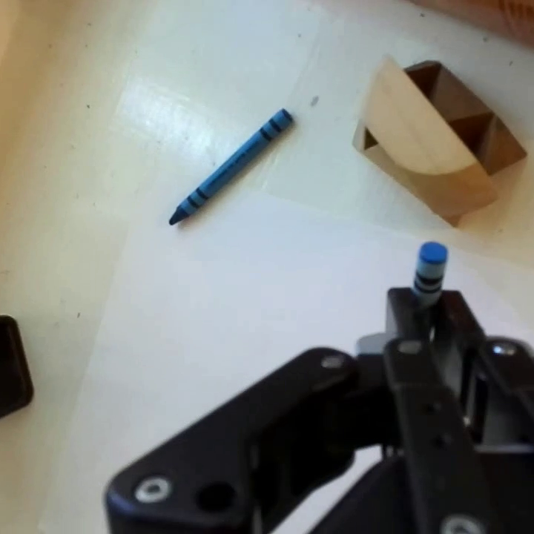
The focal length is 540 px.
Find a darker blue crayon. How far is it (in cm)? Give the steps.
Location: (231, 167)
Endpoints: (171, 224), (289, 113)
Size in the image = √((289 − 171)² + (224 − 113)²) = 162 px
Physical size ≈ 8.5 cm
Distance = focal length × physical size / size in the image = 540 × 8.5 / 162 = 28.3 cm
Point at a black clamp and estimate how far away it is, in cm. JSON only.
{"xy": [5, 363], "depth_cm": 32.0}
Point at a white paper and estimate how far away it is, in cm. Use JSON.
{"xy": [216, 311], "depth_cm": 27.7}
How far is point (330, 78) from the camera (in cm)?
26.5
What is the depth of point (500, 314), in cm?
22.3
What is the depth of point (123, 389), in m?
0.296
